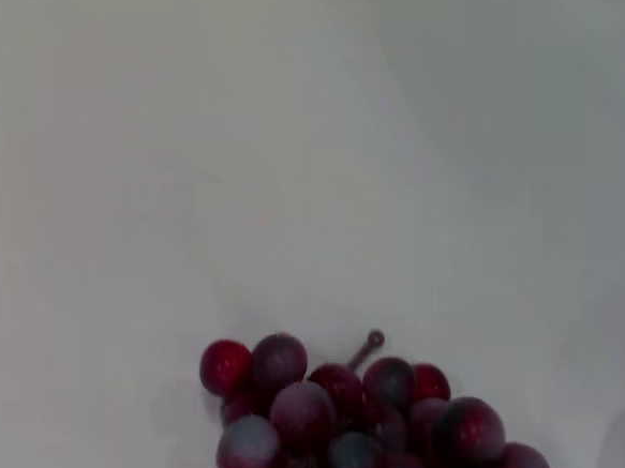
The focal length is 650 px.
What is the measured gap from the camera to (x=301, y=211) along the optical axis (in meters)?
0.281

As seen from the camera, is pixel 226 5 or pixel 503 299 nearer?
pixel 503 299

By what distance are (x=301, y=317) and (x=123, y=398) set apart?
0.238 feet

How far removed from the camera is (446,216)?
11.20 inches

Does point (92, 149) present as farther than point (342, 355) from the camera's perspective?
Yes

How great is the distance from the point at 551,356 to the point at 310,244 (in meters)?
0.105

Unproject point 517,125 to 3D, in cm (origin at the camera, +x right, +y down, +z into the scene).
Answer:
(9.6, -5.1, 31.1)

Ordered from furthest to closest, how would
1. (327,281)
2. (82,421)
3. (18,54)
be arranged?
1. (18,54)
2. (327,281)
3. (82,421)

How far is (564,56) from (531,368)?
0.553 ft

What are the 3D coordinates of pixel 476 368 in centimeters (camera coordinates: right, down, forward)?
(6.3, 5.2, 25.3)

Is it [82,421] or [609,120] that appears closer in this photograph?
[82,421]

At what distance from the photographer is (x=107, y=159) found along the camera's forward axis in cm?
28.6

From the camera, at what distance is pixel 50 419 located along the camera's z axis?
0.763 feet

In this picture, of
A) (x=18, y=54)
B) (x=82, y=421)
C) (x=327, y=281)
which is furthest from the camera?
(x=18, y=54)

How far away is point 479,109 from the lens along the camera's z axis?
0.315 meters

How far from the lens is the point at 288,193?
285 millimetres

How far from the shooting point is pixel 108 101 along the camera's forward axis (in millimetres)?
301

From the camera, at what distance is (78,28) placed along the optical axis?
319mm

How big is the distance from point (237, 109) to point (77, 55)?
8.1cm

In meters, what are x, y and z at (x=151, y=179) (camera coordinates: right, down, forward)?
(-0.070, -0.024, 0.283)

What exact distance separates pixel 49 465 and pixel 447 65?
24.8 centimetres

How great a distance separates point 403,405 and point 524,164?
141 mm

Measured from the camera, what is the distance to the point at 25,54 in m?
0.309
